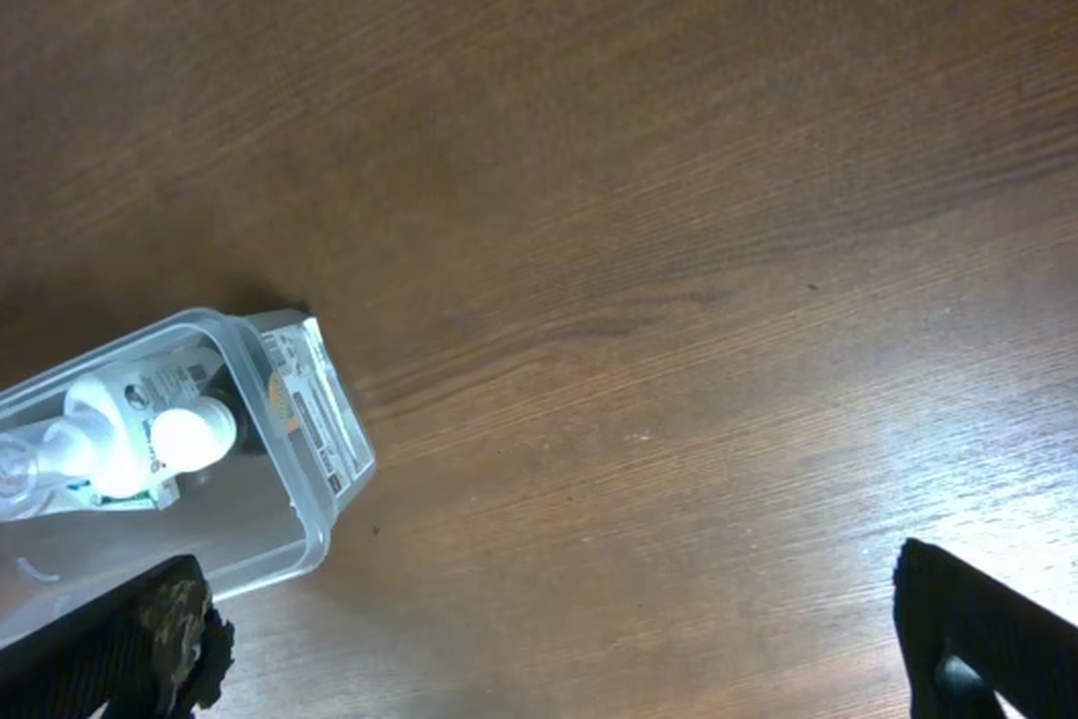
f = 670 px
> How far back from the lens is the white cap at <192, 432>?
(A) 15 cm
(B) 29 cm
B
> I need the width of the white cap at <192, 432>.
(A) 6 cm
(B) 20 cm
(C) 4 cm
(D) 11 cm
C
